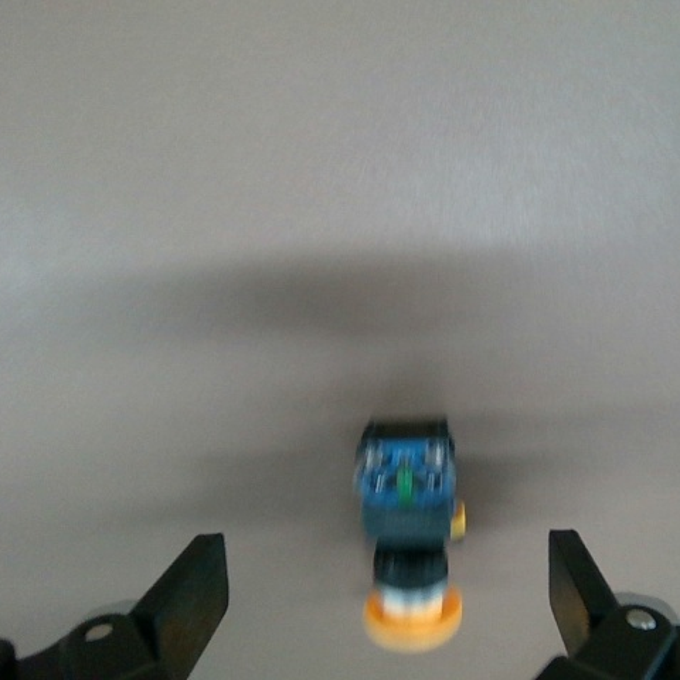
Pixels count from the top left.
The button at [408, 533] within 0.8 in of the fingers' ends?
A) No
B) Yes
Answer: A
